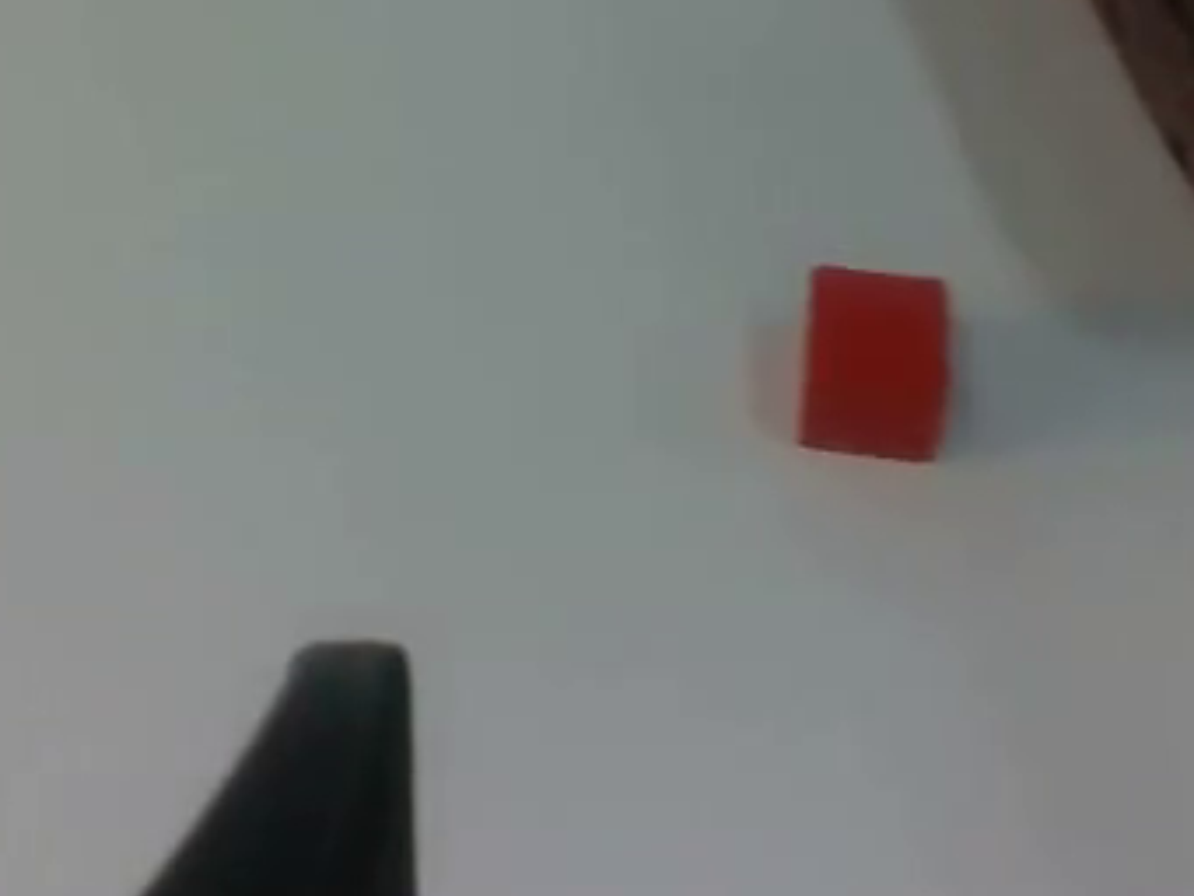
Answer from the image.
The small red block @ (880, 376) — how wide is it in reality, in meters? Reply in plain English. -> From the image, the width of the small red block @ (880, 376) is estimated at 0.028 meters.
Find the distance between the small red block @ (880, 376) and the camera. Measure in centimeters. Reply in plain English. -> Looking through the camera, the small red block @ (880, 376) is about 44.0 centimeters away.
